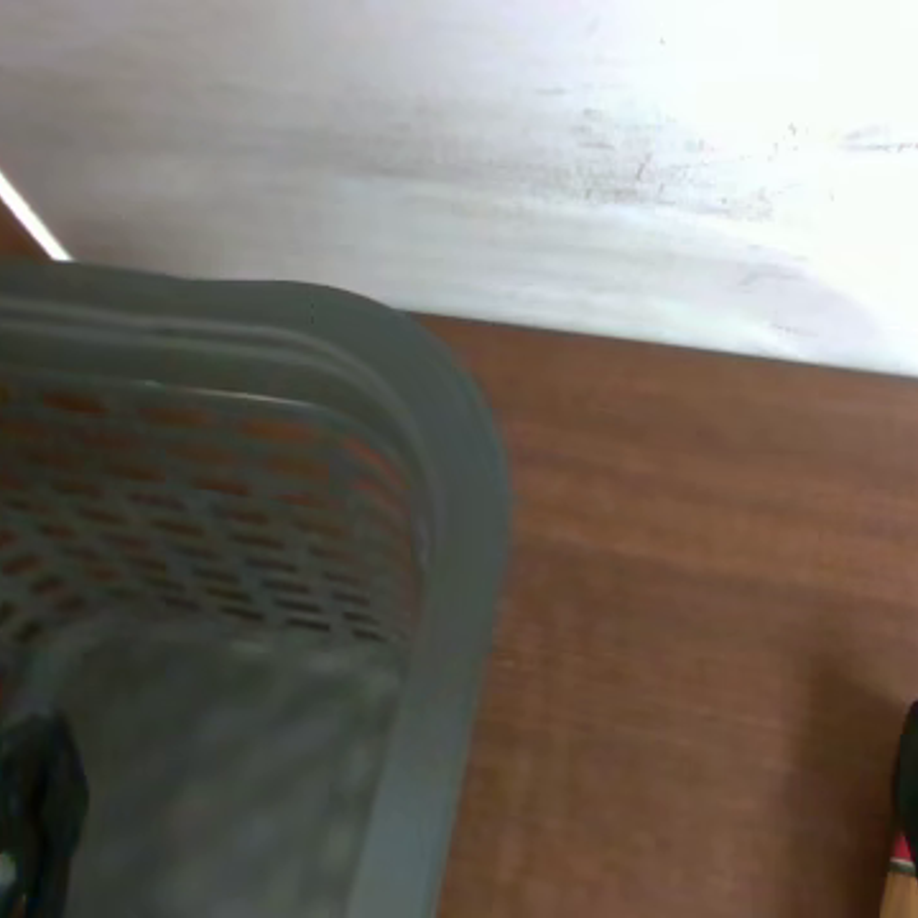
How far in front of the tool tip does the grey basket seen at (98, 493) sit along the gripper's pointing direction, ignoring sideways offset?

Looks like 0.217m.

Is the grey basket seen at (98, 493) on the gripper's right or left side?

It's left for the grey basket seen at (98, 493).

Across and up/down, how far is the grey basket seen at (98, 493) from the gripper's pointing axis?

Move 0.157m to the left and 0.083m down.

